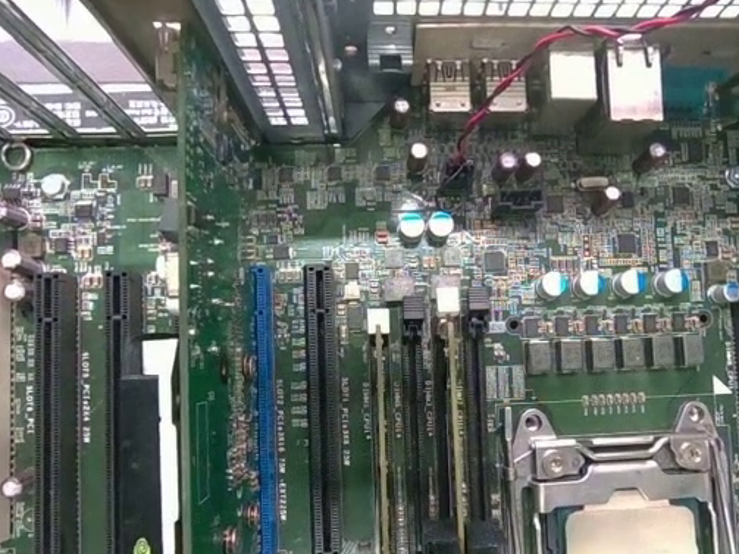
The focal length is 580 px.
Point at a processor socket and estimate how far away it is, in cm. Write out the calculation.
Location: (626, 535)
Opposite edges: (509, 523), (732, 516)
Span in pixels = sqrt((732 - 509)^2 + (523 - 516)^2) = 223 px
Physical span ≈ 7.4 cm
Distance = focal length * physical span / span in pixels = 580 * 7.4 / 223 = 19.2 cm
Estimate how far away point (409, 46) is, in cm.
17.0
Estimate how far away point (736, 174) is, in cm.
20.2
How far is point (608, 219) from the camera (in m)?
0.199
